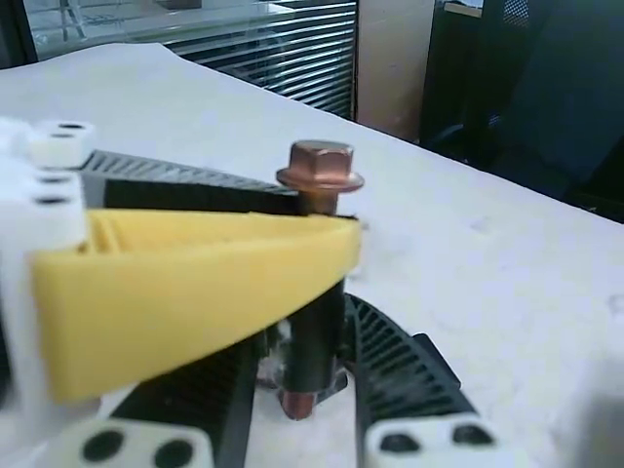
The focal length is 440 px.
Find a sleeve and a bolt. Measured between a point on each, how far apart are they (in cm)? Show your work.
Sleeve: at (316, 317), depth ~ 11.6 cm
Bolt: at (320, 168), depth ~ 10.6 cm
Gap in the image plane ~ 3.8 cm
Depth gap = 11.6 - 10.6 = 1.0 cm
Distance = sqrt(gap in the image plane**2 + depth gap**2) = sqrt(3.8**2 + 1.0**2) = 3.9 cm
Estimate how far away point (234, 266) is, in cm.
8.0
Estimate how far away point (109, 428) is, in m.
0.073
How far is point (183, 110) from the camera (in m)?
0.560
